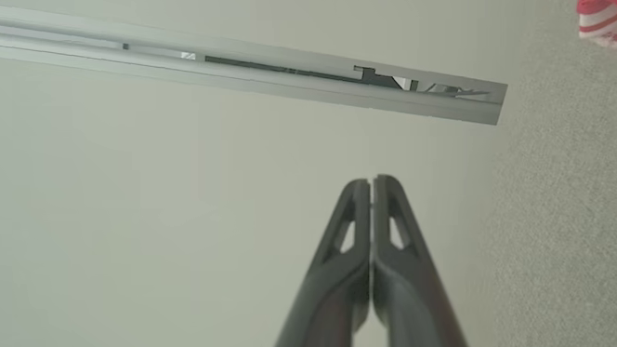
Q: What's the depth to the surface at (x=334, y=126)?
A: 74.9 cm
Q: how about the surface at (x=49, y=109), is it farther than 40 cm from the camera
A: Yep
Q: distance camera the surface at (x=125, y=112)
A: 76.9 cm
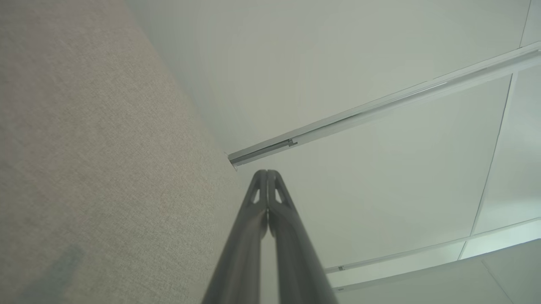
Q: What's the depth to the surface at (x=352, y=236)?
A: 109.0 cm
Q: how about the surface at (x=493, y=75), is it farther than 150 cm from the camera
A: Nope
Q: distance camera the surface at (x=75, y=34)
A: 18.9 cm
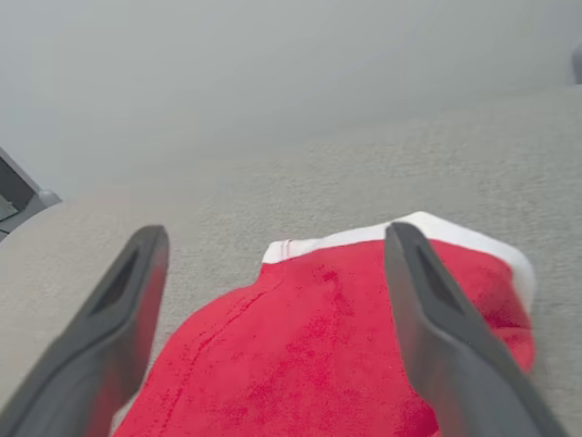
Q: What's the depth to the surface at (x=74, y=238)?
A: 51.0 cm
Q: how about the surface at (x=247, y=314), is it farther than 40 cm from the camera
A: Nope
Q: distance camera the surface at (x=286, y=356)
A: 20.3 cm
